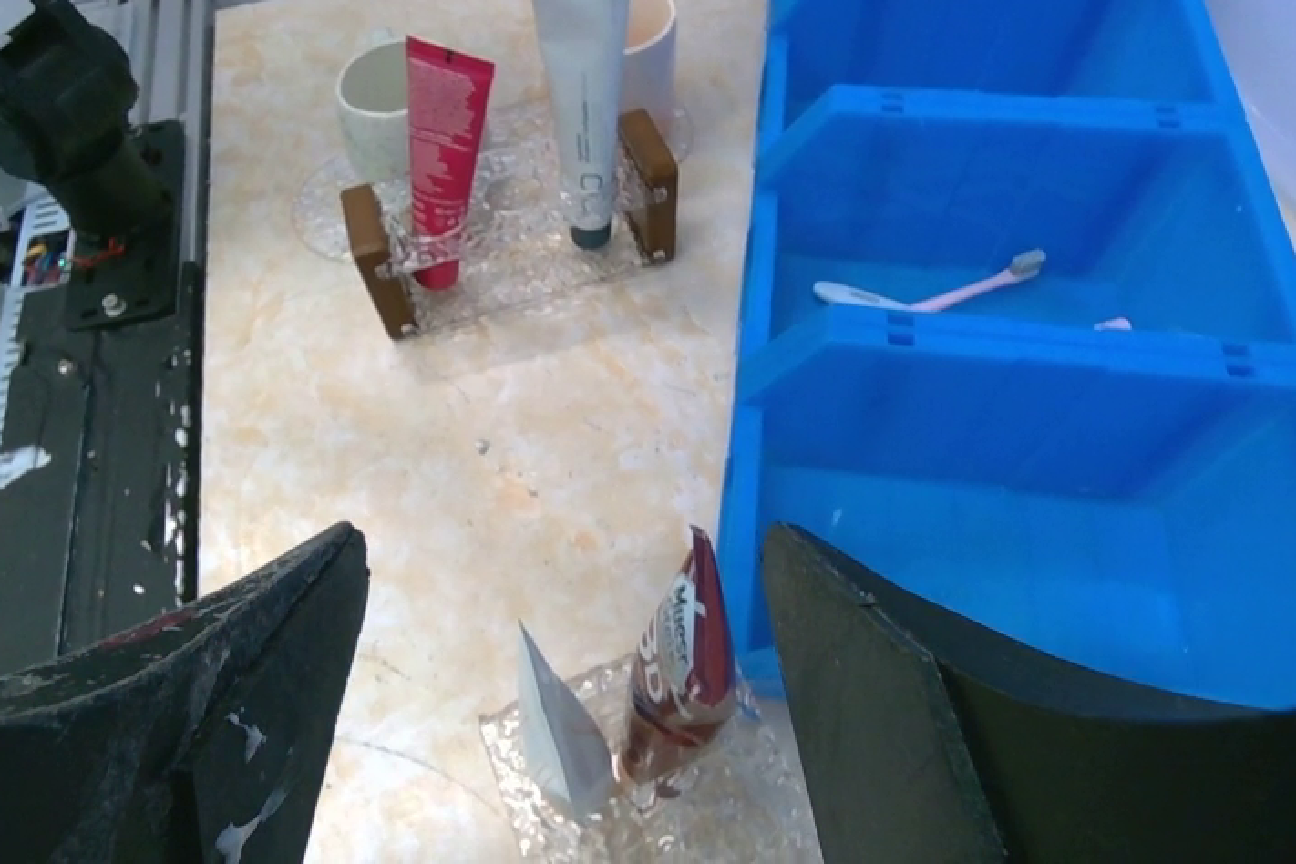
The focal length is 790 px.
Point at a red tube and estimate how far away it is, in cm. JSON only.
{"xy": [445, 75], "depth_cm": 38.8}
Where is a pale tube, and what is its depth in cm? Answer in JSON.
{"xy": [580, 79], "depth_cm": 40.5}
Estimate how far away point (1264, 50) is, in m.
0.538
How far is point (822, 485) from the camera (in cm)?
42.3
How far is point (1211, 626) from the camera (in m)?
0.353
